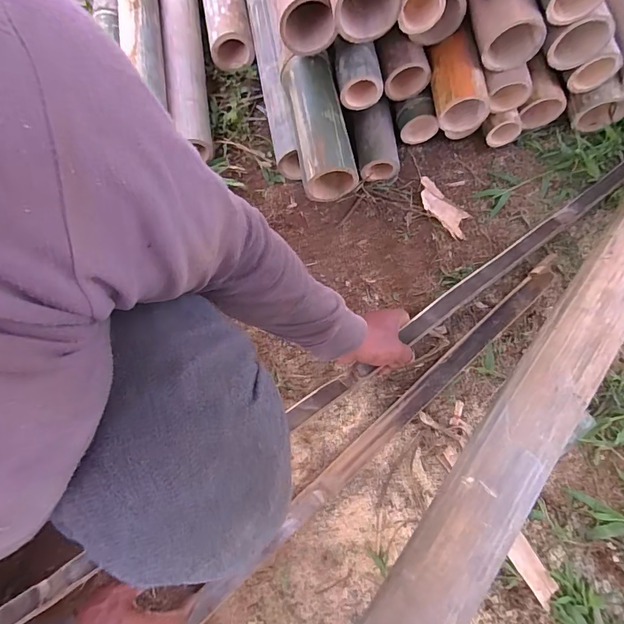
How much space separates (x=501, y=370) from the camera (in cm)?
61.0

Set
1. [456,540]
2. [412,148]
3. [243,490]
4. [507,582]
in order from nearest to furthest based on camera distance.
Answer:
[243,490], [456,540], [507,582], [412,148]

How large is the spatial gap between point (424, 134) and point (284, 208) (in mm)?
283

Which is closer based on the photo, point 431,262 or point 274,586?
point 274,586

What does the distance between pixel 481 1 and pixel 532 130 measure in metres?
0.27

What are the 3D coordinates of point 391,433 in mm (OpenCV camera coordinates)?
(114, 174, 588)

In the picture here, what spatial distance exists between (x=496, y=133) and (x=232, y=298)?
0.60 meters

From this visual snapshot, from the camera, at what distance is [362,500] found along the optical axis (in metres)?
0.57

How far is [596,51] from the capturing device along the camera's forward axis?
0.62 meters

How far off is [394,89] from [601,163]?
382mm

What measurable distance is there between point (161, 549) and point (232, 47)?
32.92 inches

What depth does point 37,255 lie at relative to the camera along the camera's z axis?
0.416 feet

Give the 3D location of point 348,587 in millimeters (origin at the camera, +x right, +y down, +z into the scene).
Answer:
(49, 364, 545)

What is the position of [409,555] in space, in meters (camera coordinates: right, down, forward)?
(0.096, 0.240, 0.406)

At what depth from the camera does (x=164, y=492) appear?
0.19 meters

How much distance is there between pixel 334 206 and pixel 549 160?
0.39 meters

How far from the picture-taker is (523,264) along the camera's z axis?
658 millimetres

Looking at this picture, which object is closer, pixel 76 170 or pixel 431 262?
pixel 76 170

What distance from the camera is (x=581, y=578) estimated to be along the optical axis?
0.52 metres

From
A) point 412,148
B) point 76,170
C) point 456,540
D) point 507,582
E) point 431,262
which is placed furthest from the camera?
point 412,148

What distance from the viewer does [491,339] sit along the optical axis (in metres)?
0.62

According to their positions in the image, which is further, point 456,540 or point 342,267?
point 342,267

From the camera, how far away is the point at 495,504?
399 mm
